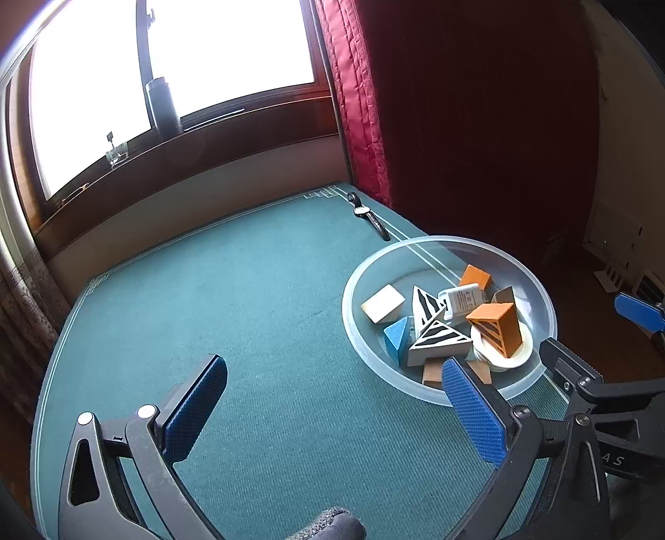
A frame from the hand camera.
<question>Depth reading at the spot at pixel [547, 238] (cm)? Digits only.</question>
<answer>72.6</answer>
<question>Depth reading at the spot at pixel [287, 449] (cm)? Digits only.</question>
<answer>17.4</answer>
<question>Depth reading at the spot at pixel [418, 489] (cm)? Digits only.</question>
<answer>13.3</answer>
